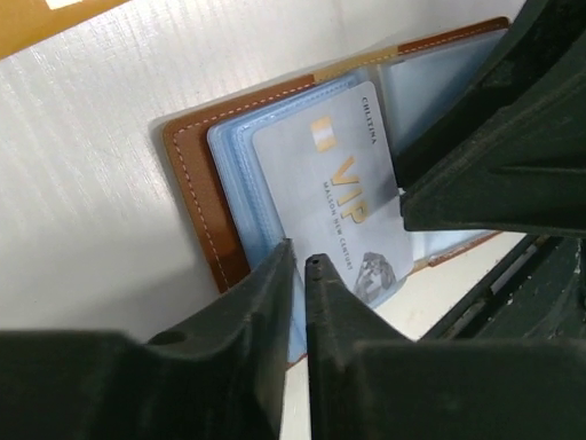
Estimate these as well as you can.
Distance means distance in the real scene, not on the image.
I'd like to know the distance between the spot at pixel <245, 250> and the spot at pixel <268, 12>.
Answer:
~8.0 centimetres.
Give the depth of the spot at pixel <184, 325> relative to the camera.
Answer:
~8.6 centimetres.
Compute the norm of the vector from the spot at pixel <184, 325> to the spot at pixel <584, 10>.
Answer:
~16.0 centimetres.
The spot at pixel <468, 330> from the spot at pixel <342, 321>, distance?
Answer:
~21.3 centimetres.
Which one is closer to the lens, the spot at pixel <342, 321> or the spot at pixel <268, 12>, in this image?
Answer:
The spot at pixel <342, 321>.
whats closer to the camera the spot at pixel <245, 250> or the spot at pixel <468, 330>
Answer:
The spot at pixel <245, 250>.
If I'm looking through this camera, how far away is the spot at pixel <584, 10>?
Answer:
~14.3 centimetres.
